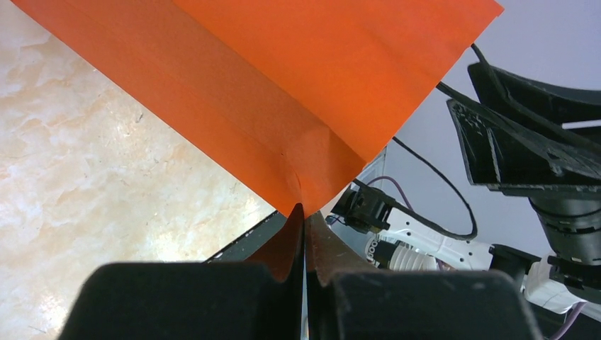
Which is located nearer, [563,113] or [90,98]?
[563,113]

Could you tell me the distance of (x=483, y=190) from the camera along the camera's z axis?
0.772 meters

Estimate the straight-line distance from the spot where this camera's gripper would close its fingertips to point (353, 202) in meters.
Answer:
0.474

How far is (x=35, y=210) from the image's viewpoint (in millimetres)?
263

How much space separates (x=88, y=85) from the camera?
268 mm

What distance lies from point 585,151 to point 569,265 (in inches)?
6.28

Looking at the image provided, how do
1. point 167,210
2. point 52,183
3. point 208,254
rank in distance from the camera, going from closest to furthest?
1. point 52,183
2. point 167,210
3. point 208,254

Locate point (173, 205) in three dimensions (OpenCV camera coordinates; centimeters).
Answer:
(-16.2, 4.3, 37.6)

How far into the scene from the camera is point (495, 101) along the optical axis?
0.260 metres

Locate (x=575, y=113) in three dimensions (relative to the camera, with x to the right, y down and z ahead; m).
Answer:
(0.214, -0.045, 0.240)

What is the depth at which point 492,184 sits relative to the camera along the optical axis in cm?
25.6

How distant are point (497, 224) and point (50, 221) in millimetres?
895

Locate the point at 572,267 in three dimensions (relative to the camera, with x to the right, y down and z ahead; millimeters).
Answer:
(266, 97, 301)

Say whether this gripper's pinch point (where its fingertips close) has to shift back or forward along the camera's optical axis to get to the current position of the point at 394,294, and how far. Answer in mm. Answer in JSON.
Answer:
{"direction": "back", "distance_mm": 118}

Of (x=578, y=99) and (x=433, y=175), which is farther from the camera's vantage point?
(x=433, y=175)

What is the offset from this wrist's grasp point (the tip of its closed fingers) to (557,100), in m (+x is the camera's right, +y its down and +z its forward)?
(0.201, -0.075, 0.092)

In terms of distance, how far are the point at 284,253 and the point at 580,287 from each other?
370mm

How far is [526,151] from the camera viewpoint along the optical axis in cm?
23.2

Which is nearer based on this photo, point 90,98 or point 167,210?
point 90,98

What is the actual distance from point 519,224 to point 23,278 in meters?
0.920

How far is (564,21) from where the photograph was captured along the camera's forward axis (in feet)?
1.841

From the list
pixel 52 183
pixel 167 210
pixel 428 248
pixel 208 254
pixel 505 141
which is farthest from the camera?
pixel 428 248

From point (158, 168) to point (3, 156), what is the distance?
5.05 inches

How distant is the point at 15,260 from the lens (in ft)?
0.861

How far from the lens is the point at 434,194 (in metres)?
0.866

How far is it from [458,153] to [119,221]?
0.749 metres

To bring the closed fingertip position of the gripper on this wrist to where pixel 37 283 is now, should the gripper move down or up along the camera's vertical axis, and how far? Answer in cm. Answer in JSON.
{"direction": "down", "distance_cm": 8.6}
